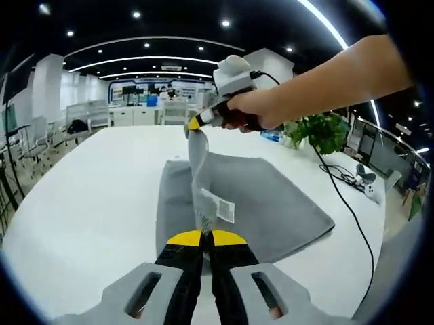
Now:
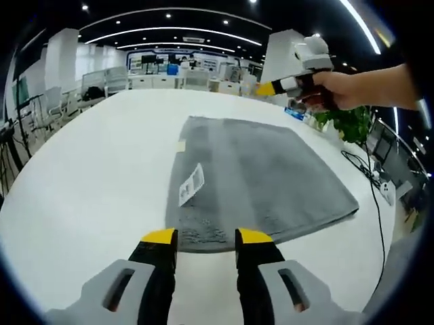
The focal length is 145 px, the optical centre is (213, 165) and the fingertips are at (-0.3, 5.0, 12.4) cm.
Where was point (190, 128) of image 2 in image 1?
[168, 173]
